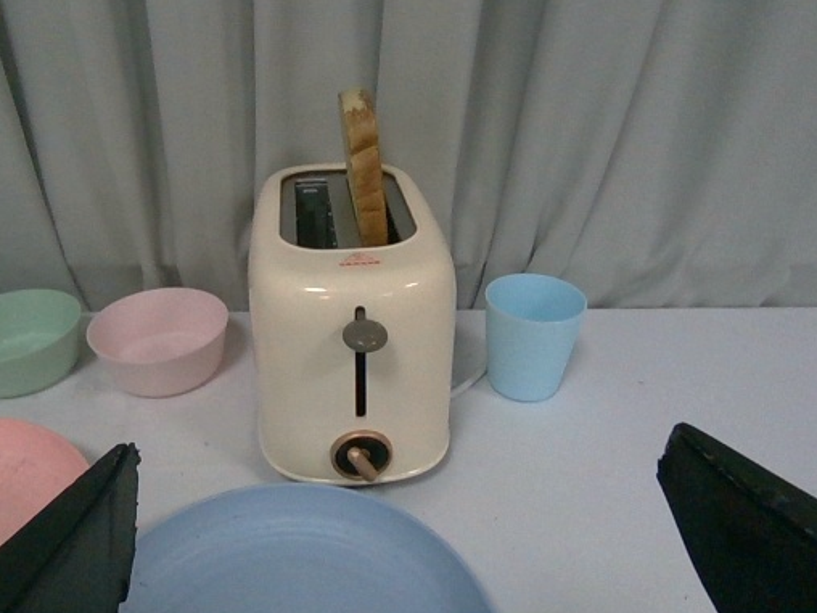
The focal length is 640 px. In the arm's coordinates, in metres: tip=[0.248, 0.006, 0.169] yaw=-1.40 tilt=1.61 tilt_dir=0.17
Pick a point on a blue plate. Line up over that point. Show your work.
Blue plate: at (290, 586)
Going straight down, the gripper lands: below the image
Offset right in the image ≈ -0.034 m
Offset up in the image ≈ 0.171 m
Image right, in the arm's axes = (cos(yaw), sin(yaw)) = (cos(-1.40), sin(-1.40)) = (0.170, -0.985)
Image up, in the arm's axes = (-sin(yaw), cos(yaw)) = (0.985, 0.170)
Move = offset right * image right + offset up * image up = -0.034 * (0.170, -0.985) + 0.171 * (0.985, 0.170) = (0.163, 0.063) m
Goal = tip + move = (0.248, 0.006) + (0.163, 0.063) = (0.411, 0.069) m
Distance to move = sqrt(0.163^2 + 0.063^2) = 0.175 m
Lined up to begin with (within 0.02 m)? 0.175 >= 0.02, so no
